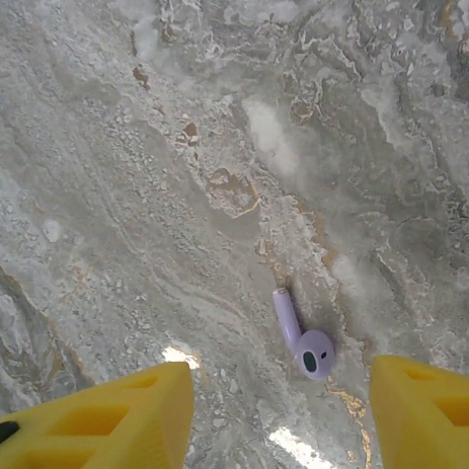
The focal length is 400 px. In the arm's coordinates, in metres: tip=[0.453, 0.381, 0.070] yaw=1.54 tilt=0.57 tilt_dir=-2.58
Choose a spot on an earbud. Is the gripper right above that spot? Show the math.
Earbud: pixel (311, 346)
Where the gripper would land: (321, 335)
Offset right in the picture ≈ -0.002 m
Offset up in the picture ≈ -0.003 m
Picture right, in the arm's axes = (cos(yaw), sin(yaw)) = (cos(1.54), sin(1.54)) = (0.031, 1.000)
Picture up, in the arm's axes = (-sin(yaw), cos(yaw)) = (-1.000, 0.031)
Move = offset right × picture right + offset up × picture up = -0.002 × (0.031, 1.000) + (-0.003) × (-1.000, 0.031) = (0.003, -0.002) m
Target = tip + move = (0.453, 0.381) + (0.003, -0.002) = (0.456, 0.379) m
Distance to move = √(0.003² + (-0.002)²) = 0.004 m
Lined up (within 0.02 m)? 0.004 < 0.02, so yes
